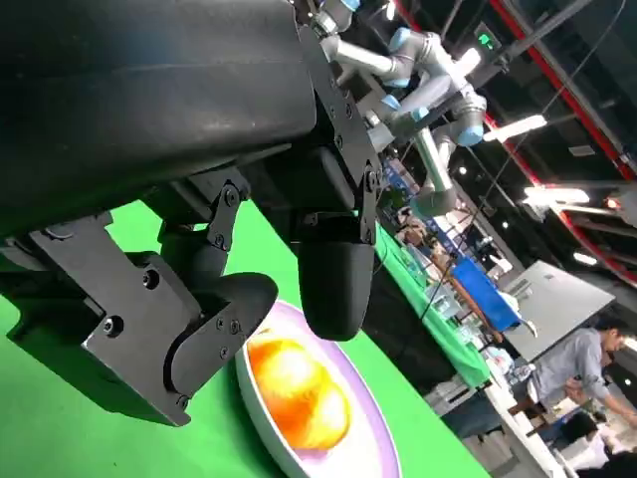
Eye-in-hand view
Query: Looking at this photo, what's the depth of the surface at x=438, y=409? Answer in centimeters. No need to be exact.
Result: 109 centimeters.
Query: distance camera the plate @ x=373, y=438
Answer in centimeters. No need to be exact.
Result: 37 centimeters.
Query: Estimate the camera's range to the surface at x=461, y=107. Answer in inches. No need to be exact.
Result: 71 inches.
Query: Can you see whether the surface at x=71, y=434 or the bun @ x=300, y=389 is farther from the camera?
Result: The bun @ x=300, y=389.
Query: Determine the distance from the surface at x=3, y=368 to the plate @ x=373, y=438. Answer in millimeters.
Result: 312 millimeters.
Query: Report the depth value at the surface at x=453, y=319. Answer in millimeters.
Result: 1153 millimeters.
